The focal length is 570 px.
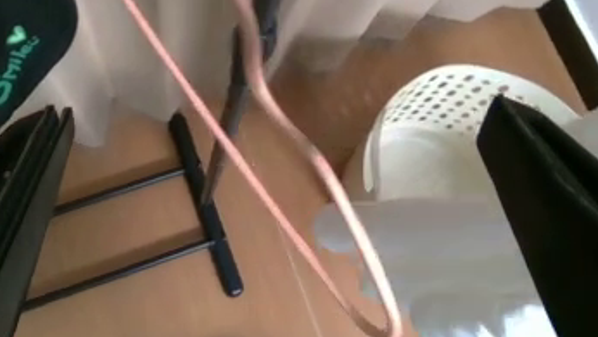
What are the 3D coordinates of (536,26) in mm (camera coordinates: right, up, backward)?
(597, 363, -1509)

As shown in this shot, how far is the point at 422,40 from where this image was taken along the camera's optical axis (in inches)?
56.22

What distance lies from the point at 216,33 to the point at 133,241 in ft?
1.521

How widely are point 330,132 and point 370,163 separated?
1.241ft

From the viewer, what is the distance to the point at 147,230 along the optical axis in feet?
3.834

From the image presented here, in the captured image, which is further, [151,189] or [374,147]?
[151,189]

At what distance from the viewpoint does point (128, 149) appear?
119.9cm

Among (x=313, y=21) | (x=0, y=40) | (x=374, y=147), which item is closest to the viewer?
(x=0, y=40)

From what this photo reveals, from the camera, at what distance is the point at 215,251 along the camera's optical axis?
3.824ft

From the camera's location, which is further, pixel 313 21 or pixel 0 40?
pixel 313 21

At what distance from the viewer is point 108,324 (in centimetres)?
110.9

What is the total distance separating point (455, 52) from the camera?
4.719 feet

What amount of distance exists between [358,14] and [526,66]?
624mm

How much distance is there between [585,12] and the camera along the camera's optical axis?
139.3 cm

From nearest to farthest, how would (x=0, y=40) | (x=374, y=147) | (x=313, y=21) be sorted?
(x=0, y=40) → (x=374, y=147) → (x=313, y=21)

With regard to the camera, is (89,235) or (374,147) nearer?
(374,147)

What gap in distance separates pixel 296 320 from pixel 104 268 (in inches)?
16.08

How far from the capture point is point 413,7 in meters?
1.218

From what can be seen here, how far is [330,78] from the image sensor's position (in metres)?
1.349

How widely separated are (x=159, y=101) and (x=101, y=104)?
0.372 feet

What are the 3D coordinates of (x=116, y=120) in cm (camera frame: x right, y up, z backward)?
(-40.3, 10.7, -120.6)

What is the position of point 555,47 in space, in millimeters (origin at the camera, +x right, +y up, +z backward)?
(637, 307, -1498)

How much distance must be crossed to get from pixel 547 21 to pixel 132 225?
3.715ft
